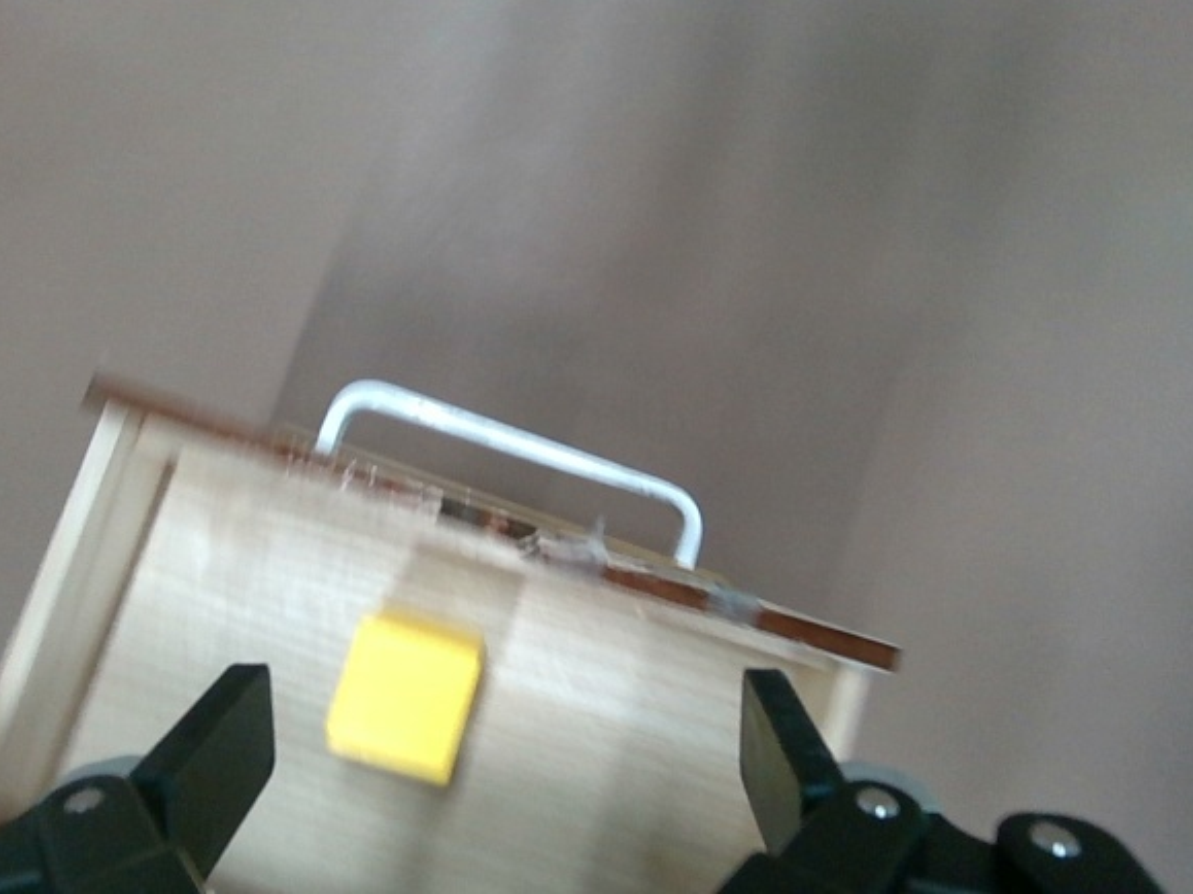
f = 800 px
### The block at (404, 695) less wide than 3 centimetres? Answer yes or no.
no

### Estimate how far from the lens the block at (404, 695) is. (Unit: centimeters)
The block at (404, 695) sits about 31.2 centimetres away.

